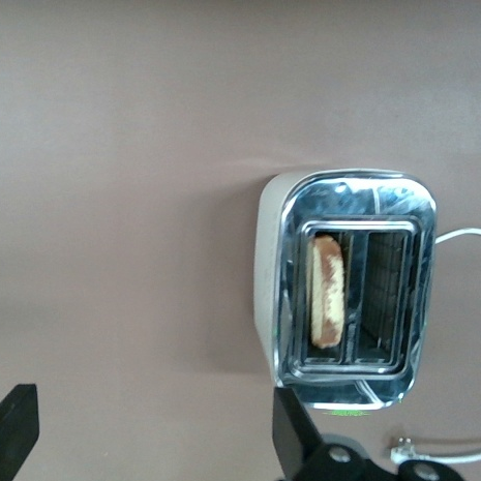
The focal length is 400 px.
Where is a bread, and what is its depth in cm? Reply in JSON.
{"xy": [326, 295], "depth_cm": 39.2}
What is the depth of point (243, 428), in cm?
63.0
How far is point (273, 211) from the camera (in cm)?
42.7
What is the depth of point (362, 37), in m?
0.515
